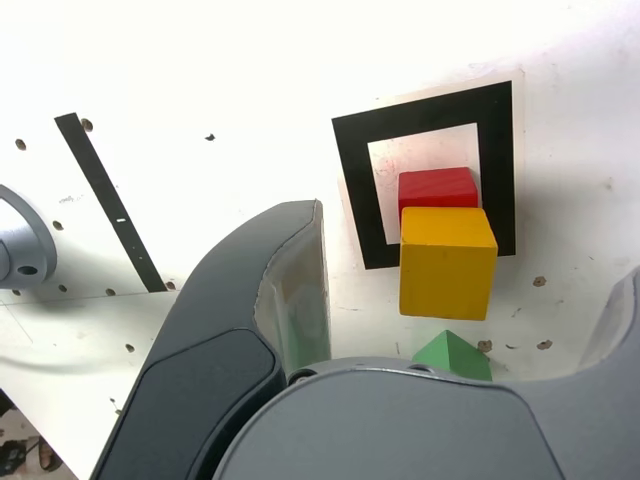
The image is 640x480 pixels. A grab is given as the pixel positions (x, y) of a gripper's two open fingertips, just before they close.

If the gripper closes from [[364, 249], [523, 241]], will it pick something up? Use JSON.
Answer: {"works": true}

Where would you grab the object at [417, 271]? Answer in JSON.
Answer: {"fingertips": [[377, 245], [507, 243]]}

